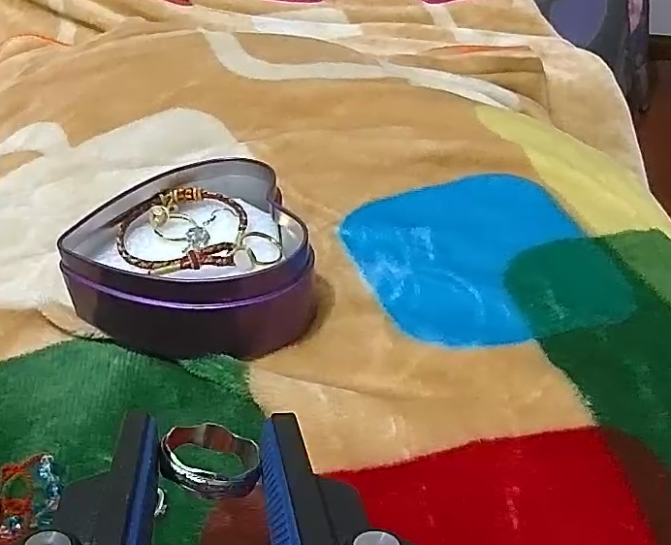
As far as I can tell, the point at <663, 216> is 0.288 meters from the camera.
The distance from the camera to the point at <538, 205> comes out to 0.270 meters.
Of the point at <245, 244> and the point at <108, 493>, the lower depth value goes to the point at <108, 493>.
Of the point at <597, 339> and the point at <491, 222>, the one nearer the lens is the point at <597, 339>.
The 3D distance between the point at <343, 158> and the point at <663, 216> comes to 0.177 meters.
Looking through the camera, the point at <343, 158> is about 0.305 meters away.
